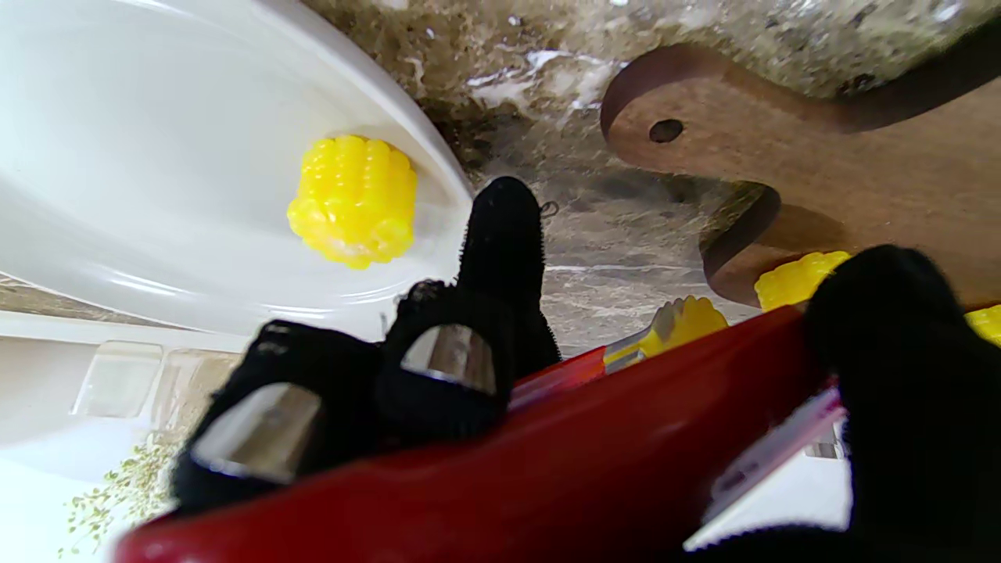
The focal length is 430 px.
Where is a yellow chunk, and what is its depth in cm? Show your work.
Pixel: (353, 206)
Opposite edges: (339, 262), (376, 139)
Size in pixels = √((376 − 339)² + (262 − 139)²) = 128 px
Physical size ≈ 4.6 cm
Distance = focal length × physical size ÷ size in pixels = 430 × 4.6 ÷ 128 = 15.5 cm
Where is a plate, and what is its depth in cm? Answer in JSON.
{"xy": [172, 96], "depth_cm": 14.6}
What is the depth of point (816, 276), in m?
0.196
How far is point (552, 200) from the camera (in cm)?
19.4
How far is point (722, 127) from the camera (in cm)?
13.3
